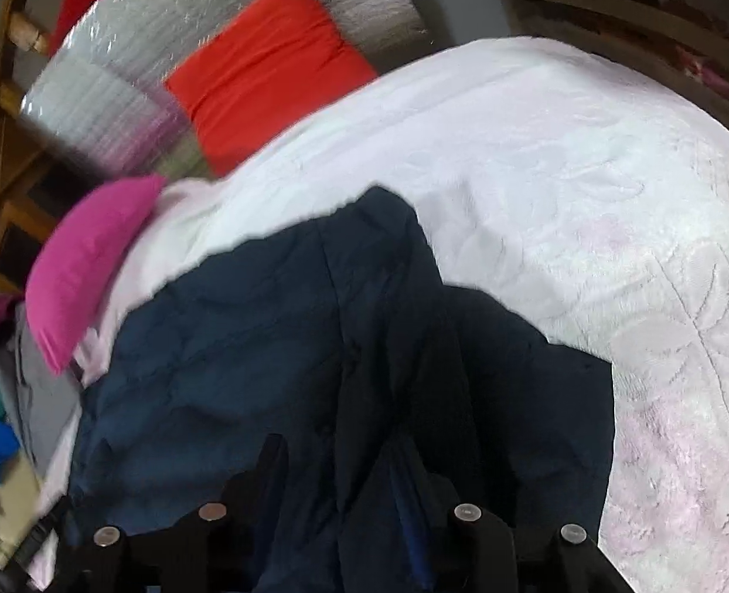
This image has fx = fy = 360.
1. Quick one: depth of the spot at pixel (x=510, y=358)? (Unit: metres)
around 0.152 m
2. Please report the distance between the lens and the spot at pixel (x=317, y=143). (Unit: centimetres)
around 48.5 cm
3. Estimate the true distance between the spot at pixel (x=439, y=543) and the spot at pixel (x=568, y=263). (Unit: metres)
around 0.190 m
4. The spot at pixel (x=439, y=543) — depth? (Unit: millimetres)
around 65 mm
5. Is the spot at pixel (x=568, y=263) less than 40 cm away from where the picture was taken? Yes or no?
yes
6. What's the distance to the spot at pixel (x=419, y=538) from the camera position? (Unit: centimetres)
around 6.9 cm
